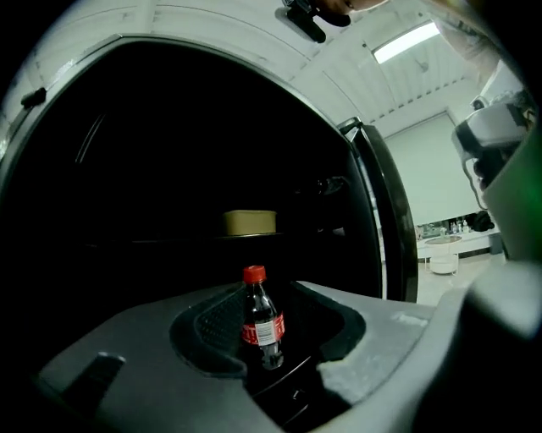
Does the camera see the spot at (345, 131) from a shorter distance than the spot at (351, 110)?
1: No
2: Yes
2

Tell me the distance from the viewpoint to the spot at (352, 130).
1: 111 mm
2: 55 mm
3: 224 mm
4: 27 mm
3

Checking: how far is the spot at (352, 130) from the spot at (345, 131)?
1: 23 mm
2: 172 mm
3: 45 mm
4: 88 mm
1

